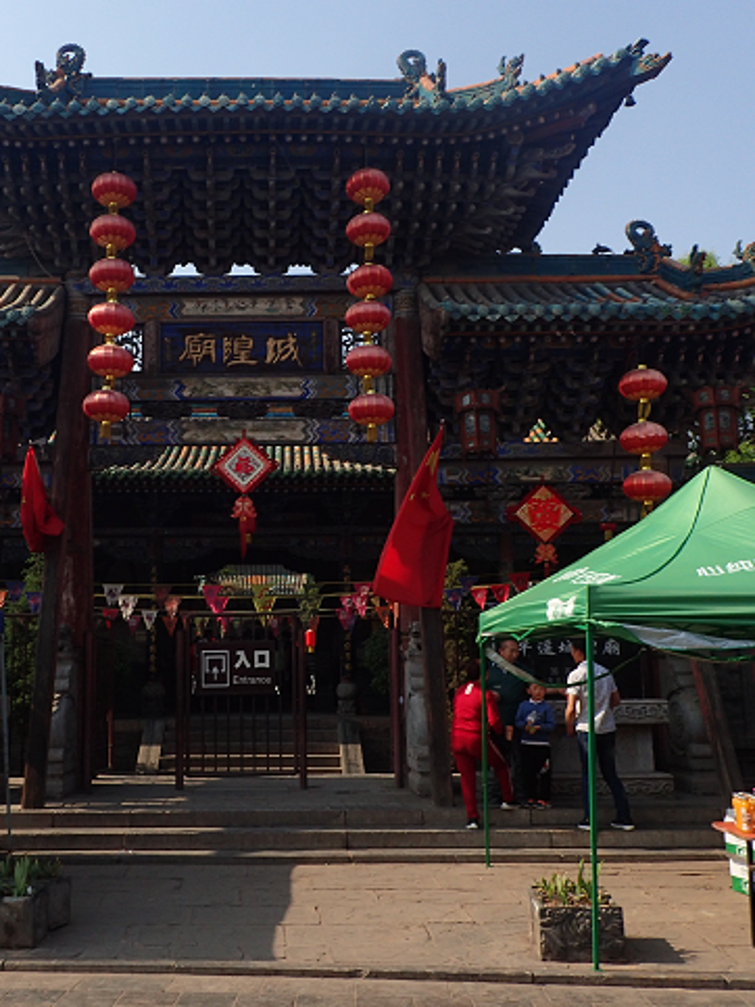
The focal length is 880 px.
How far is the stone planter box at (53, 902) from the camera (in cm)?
613.9
